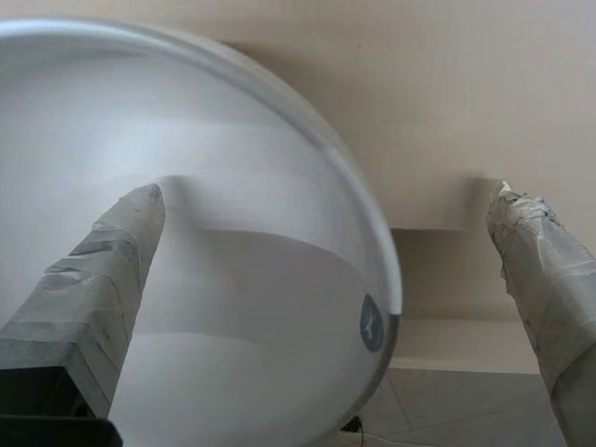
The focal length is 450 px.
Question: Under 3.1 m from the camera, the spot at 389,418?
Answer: yes

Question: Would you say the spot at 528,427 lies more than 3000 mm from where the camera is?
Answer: no

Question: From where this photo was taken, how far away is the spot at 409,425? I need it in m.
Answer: 1.598 m

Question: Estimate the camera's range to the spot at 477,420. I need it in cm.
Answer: 156.5 cm

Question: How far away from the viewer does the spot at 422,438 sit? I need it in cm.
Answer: 163.3 cm

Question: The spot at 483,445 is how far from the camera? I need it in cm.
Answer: 164.1 cm

